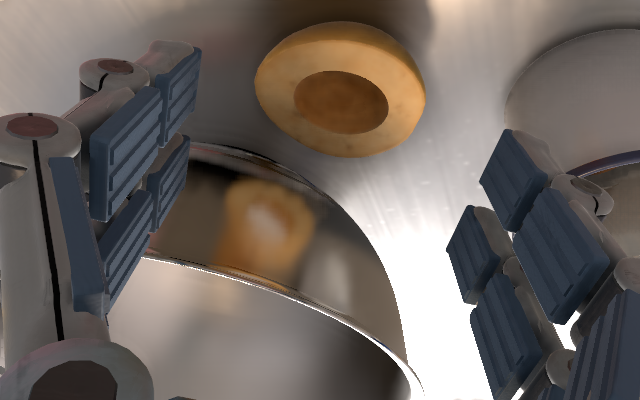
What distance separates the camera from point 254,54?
253mm

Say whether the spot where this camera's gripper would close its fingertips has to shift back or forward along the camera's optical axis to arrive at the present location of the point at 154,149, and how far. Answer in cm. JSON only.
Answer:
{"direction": "back", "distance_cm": 3.0}

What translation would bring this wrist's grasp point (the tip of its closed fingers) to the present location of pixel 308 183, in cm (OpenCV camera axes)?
(-1.0, -0.2, 10.9)

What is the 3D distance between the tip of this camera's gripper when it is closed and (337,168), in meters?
0.162

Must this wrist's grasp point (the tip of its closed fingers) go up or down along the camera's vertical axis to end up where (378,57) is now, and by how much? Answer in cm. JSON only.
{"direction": "up", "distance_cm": 5.0}

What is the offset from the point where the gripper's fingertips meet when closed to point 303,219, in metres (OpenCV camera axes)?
(-0.012, 0.015, 0.072)

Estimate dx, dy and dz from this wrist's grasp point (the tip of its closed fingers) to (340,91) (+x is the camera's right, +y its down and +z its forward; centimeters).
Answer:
(0.5, -4.4, 8.8)

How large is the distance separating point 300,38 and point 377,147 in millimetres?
65

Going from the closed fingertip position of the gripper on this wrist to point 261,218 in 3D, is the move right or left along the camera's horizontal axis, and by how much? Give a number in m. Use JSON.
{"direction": "left", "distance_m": 0.029}

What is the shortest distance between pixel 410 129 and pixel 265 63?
0.232 feet

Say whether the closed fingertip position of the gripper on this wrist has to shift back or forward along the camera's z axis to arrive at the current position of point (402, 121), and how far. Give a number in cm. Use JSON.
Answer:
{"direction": "forward", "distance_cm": 7.8}

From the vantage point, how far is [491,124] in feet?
0.878

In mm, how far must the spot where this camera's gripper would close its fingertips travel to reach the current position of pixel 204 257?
64

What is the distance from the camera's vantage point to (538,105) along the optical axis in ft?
0.707

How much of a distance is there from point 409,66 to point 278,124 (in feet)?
0.221

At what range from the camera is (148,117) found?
108 mm

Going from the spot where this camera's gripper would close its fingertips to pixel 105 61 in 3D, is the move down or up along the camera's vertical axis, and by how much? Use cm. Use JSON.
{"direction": "up", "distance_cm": 2.5}

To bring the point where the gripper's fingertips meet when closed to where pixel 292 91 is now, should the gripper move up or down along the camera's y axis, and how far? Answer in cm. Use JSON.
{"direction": "up", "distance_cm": 4.1}

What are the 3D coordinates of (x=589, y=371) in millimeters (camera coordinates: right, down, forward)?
(44, 28, 84)

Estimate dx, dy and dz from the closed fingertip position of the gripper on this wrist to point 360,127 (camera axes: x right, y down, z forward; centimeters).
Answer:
(1.4, -2.8, 8.8)
